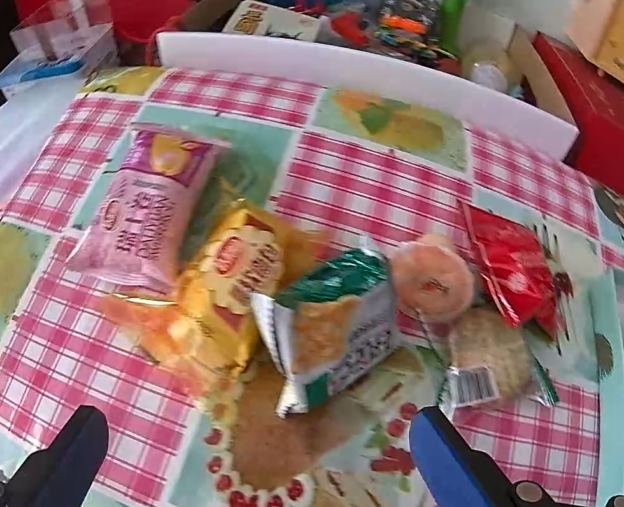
I'd like the distance from the camera to the spot at pixel [67, 141]. Measure in cm. A rough figure will do. Use a full sentence. Answer: As far as I can tell, the spot at pixel [67, 141] is 25 cm from the camera.
Relative to the camera, is the spot at pixel [41, 13] farther off than the spot at pixel [546, 360]? Answer: yes
What is the depth value of the spot at pixel [526, 62]? Measure in cm. A rough figure will do. Use a full sentence. Answer: The distance between the camera and the spot at pixel [526, 62] comes out to 44 cm.
I'd like the distance from the camera to the spot at pixel [404, 304]. Measure in cm. A rough figure will do. Use a full sentence. Answer: The z-distance from the camera to the spot at pixel [404, 304] is 20 cm.
how far is the spot at pixel [404, 304] from the spot at pixel [546, 360] in real life
Measure in cm. A rough figure will do. Use a full sentence. Answer: A string stretched from the spot at pixel [546, 360] to the spot at pixel [404, 304] would measure 10 cm.
Is the spot at pixel [494, 307] less than 30 cm out from the lens? Answer: yes
Work out how far the spot at pixel [571, 192] is from the camera's viewpoint. Measure in cm. A rough figure will do. Use a full sentence. Answer: Relative to the camera, the spot at pixel [571, 192] sits at a depth of 28 cm.
